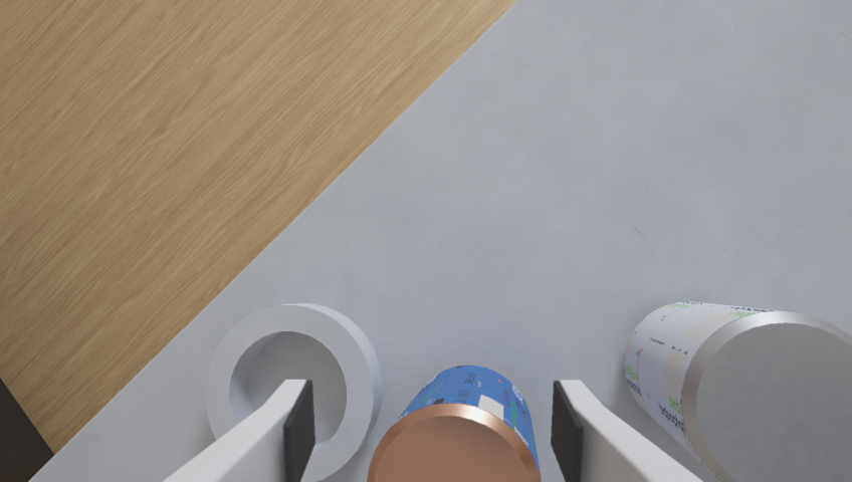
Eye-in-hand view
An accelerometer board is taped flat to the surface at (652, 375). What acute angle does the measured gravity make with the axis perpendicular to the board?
90 degrees
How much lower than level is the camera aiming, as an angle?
80 degrees
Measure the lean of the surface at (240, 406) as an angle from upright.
0 degrees
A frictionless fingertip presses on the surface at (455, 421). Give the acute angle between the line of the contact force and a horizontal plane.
89 degrees
